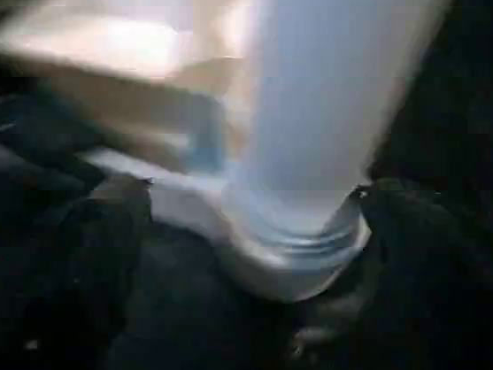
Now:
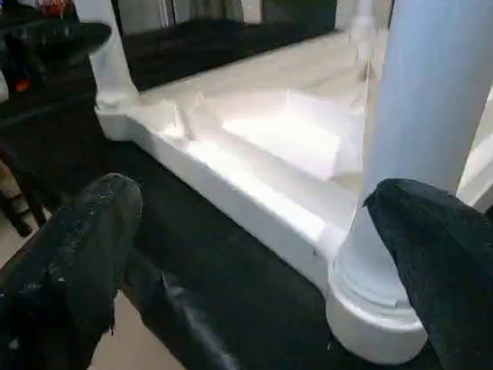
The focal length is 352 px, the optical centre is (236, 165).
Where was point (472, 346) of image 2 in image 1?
on the gripper
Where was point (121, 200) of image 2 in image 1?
on the gripper
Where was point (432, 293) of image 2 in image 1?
on the gripper
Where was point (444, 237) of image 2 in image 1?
on the gripper
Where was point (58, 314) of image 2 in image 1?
on the gripper
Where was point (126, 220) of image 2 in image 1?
on the gripper
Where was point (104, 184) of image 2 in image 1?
on the gripper
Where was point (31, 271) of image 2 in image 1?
on the gripper
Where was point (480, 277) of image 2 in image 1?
on the gripper
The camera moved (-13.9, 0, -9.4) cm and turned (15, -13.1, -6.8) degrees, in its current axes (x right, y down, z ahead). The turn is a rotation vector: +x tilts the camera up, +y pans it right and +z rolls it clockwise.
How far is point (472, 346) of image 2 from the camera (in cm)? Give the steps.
Match in image 1: it moves with the camera, so can't triangulate
Depth by eye ≈ 6.2 cm
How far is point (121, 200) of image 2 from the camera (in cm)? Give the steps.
Match in image 1: it moves with the camera, so can't triangulate
Depth by eye ≈ 8.6 cm
